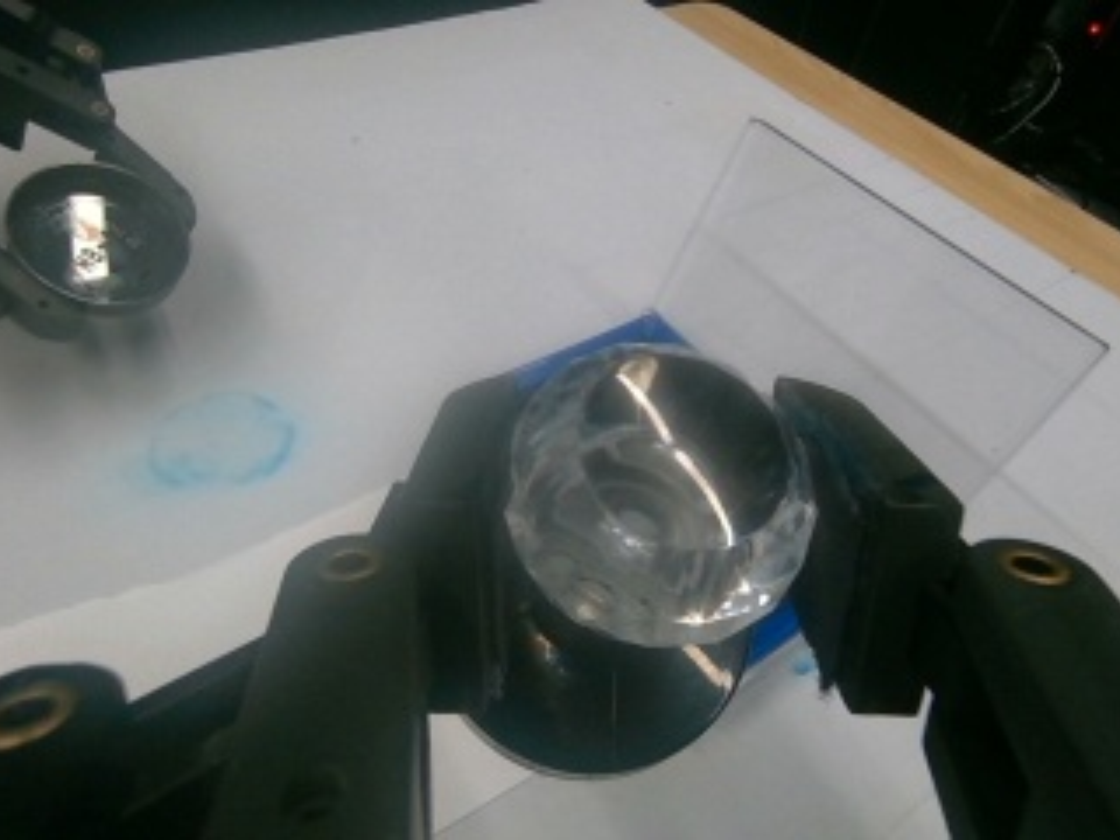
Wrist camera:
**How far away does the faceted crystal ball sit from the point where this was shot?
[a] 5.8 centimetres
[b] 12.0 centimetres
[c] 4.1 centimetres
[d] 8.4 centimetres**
d

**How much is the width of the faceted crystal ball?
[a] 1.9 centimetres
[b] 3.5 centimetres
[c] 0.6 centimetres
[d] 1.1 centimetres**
b

